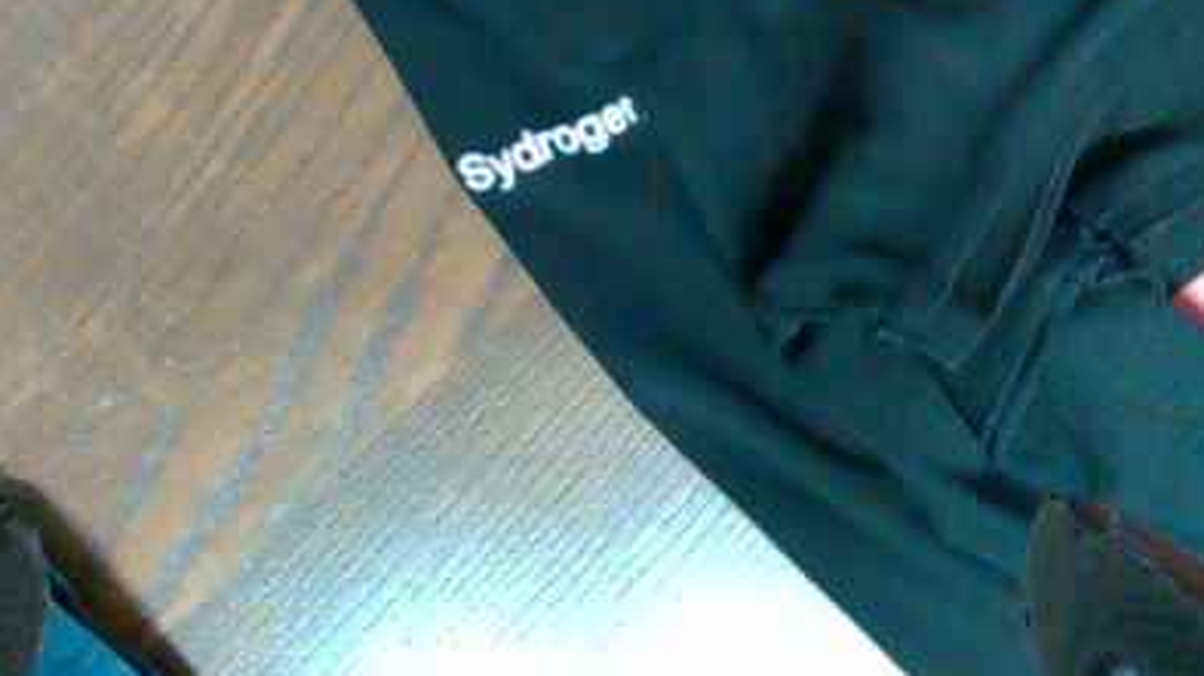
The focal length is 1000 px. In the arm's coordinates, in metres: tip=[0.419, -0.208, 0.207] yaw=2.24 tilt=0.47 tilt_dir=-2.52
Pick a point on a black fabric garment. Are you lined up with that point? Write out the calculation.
Black fabric garment: at (873, 72)
Spot straight below the gripper: (510, 361)
Error right in the picture ≈ 0.106 m
Error up in the picture ≈ 0.087 m
Picture right, in the arm's axes = (cos(yaw), sin(yaw)) = (cos(2.24), sin(2.24)) = (-0.620, 0.784)
Picture up, in the arm's axes = (-sin(yaw), cos(yaw)) = (-0.784, -0.620)
Move = error right × picture right + error up × picture up = 0.106 × (-0.620, 0.784) + 0.087 × (-0.784, -0.620) = (-0.134, 0.029) m
New position = tip + move = (0.419, -0.208) + (-0.134, 0.029) = (0.285, -0.179) m
Distance to move = √((-0.134)² + 0.029²) = 0.137 m
Lined up (within 0.02 m)? 0.137 ≥ 0.02, so no
